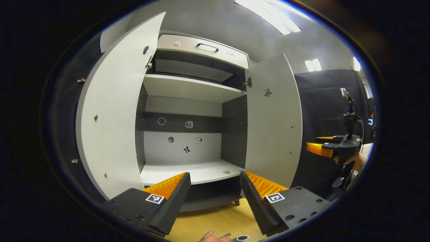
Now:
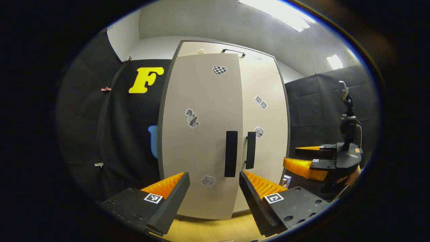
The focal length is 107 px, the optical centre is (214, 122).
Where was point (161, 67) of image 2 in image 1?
hidden
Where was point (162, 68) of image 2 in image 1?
hidden
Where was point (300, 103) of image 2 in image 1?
hidden
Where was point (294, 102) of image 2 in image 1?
hidden
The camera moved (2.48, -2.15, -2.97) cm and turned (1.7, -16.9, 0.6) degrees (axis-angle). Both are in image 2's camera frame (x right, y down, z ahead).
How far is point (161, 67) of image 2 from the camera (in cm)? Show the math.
Match in image 1: hidden, so can't triangulate
Depth ≈ 88.5 cm
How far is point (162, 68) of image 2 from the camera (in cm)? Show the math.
Match in image 1: hidden, so can't triangulate
Depth ≈ 88.9 cm
